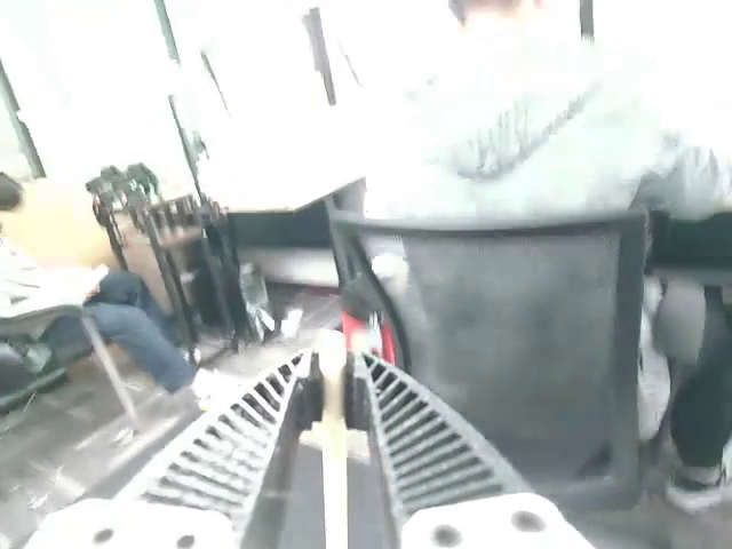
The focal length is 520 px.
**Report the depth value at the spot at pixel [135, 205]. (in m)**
2.357 metres

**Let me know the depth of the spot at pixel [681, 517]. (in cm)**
123.1 centimetres

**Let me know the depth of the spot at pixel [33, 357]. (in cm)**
193.4 centimetres

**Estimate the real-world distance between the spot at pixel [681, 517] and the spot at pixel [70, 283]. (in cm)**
201.8 centimetres

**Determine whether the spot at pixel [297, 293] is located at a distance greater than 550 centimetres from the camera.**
Nope

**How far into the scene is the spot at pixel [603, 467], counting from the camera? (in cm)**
72.2 centimetres

